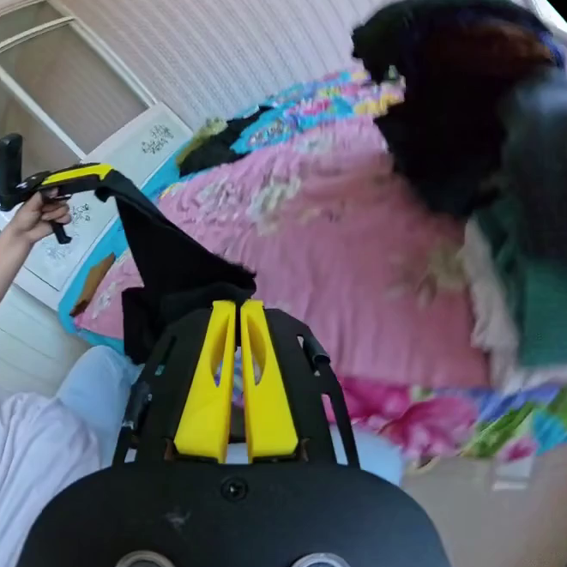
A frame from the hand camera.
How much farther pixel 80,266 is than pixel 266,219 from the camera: 60.3 centimeters.
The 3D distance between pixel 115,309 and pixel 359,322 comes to 78.7 centimeters.
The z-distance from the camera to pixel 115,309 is 70.9 centimeters.
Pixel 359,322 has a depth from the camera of 35.6 centimeters.
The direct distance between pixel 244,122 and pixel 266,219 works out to 112.8 centimeters.
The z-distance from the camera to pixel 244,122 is 133.9 centimeters.
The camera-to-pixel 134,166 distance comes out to 156.1 centimeters.
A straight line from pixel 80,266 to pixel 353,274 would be 166.8 centimeters long.
